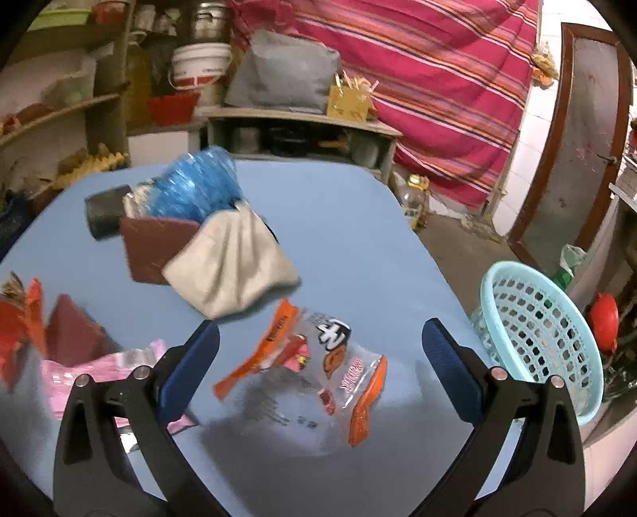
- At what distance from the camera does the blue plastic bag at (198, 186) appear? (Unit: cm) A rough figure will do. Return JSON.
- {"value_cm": 19}
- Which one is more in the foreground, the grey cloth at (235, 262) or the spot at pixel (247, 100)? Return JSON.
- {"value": "grey cloth at (235, 262)"}
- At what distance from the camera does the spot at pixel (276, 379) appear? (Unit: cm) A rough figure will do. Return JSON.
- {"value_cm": 15}
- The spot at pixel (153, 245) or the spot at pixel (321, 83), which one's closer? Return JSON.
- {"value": "spot at pixel (153, 245)"}
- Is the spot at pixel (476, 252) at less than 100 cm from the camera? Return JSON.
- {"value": false}
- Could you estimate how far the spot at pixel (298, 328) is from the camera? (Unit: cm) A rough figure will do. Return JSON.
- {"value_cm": 12}
